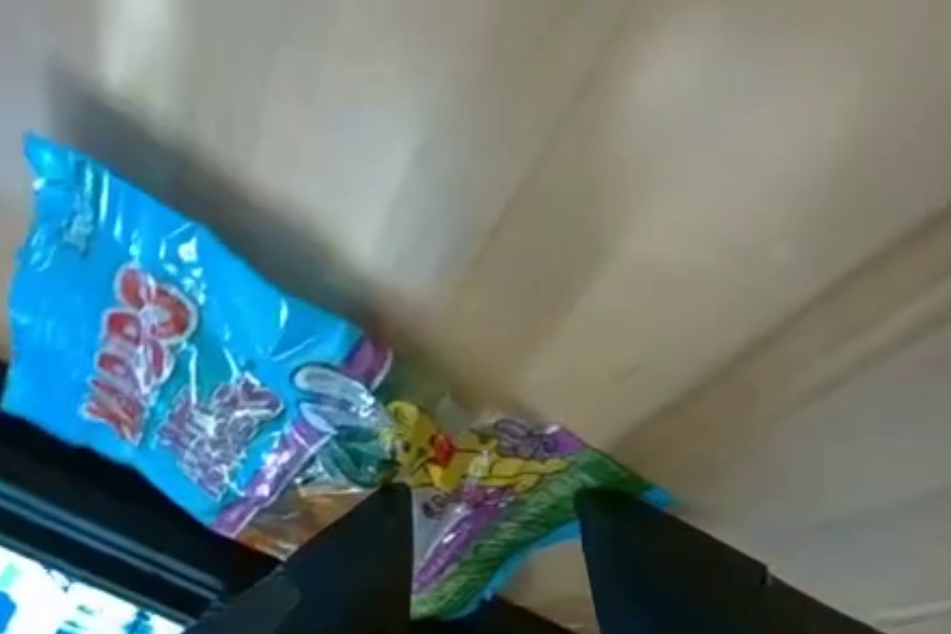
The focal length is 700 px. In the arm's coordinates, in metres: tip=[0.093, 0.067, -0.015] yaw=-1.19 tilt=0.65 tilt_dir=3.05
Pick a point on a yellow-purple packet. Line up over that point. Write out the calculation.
Yellow-purple packet: at (497, 486)
Where the gripper would land: (517, 506)
Gap right in the picture ≈ -0.004 m
Gap up in the picture ≈ 0.005 m
Picture right, in the arm's axes = (cos(yaw), sin(yaw)) = (cos(-1.19), sin(-1.19)) = (0.372, -0.928)
Picture up, in the arm's axes = (-sin(yaw), cos(yaw)) = (0.928, 0.372)
Move = gap right × picture right + gap up × picture up = -0.004 × (0.372, -0.928) + 0.005 × (0.928, 0.372) = (0.003, 0.006) m
Target = tip + move = (0.093, 0.067) + (0.003, 0.006) = (0.096, 0.073) m
Length of the move = √(0.003² + 0.006²) = 0.007 m
Lined up already (within 0.02 m)? 0.007 < 0.02, so yes
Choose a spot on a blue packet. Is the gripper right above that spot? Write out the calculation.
Blue packet: at (175, 369)
Where the gripper would land: (517, 506)
Gap right in the picture ≈ -0.051 m
Gap up in the picture ≈ 0.020 m
Picture right, in the arm's axes = (cos(yaw), sin(yaw)) = (cos(-1.19), sin(-1.19)) = (0.372, -0.928)
Picture up, in the arm's axes = (-sin(yaw), cos(yaw)) = (0.928, 0.372)
Move = gap right × picture right + gap up × picture up = -0.051 × (0.372, -0.928) + 0.020 × (0.928, 0.372) = (0.000, 0.055) m
Target = tip + move = (0.093, 0.067) + (0.000, 0.055) = (0.093, 0.122) m
Length of the move = √(0.000² + 0.055²) = 0.055 m
Lined up (within 0.02 m)? 0.055 ≥ 0.02, so no
